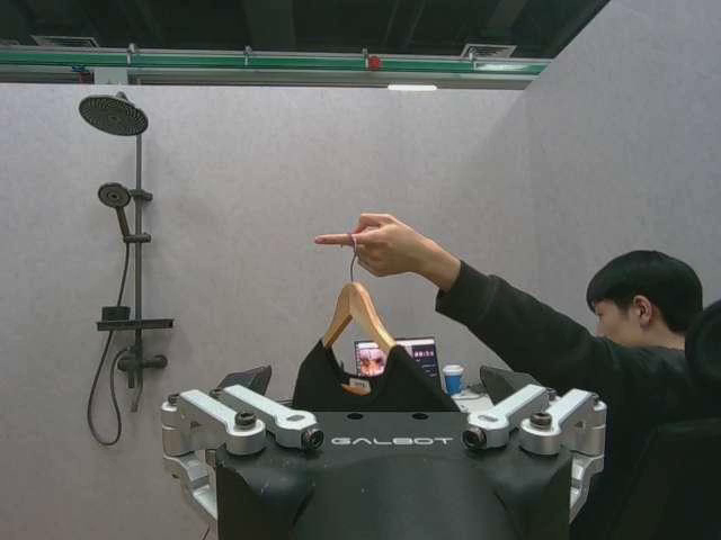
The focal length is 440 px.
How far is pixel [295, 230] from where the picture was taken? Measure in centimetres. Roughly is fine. 196 cm.
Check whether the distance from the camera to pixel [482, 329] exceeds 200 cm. No.
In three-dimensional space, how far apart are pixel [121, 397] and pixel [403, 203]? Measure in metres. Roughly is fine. 1.48 m.
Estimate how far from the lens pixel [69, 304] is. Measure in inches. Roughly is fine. 72 in.
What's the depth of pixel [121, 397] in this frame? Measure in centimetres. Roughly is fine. 181 cm.
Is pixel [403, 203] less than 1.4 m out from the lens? No.
